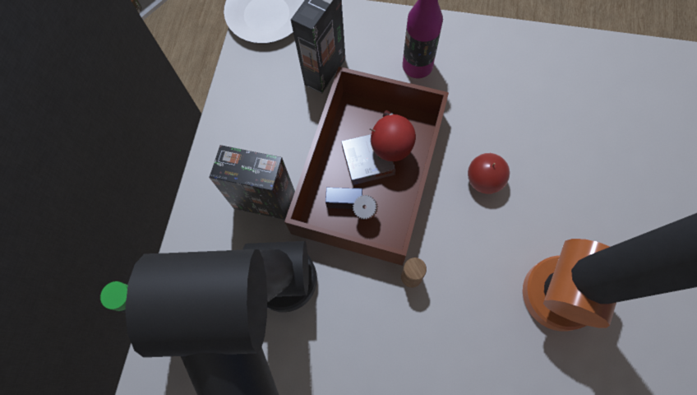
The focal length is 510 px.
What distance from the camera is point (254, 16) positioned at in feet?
3.421

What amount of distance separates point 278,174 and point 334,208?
0.162 meters

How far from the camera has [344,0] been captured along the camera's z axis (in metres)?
1.054

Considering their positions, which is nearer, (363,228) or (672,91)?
(363,228)

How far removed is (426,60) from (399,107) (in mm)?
97

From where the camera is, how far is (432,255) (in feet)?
2.862

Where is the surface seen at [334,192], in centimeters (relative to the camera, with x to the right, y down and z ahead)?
(-2.5, -0.8, 87.8)

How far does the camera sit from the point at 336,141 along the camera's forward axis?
94.6cm

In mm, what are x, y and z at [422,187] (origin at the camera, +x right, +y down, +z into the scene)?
(120, -17, 834)

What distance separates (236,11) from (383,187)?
18.84 inches

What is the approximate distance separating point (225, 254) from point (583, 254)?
527mm

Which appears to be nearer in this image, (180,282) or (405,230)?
(180,282)

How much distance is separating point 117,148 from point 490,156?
35.46 inches

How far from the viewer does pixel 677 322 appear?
0.823m

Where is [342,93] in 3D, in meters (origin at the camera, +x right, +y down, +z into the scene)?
(-0.012, -0.197, 0.974)

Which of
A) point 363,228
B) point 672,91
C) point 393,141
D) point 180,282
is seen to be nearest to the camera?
point 180,282

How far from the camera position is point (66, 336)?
46.44 inches

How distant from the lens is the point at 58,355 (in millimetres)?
1160

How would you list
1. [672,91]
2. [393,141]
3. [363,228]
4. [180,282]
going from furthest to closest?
[672,91]
[363,228]
[393,141]
[180,282]

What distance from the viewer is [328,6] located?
2.672 ft

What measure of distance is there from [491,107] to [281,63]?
0.412 metres

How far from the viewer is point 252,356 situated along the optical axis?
0.421m
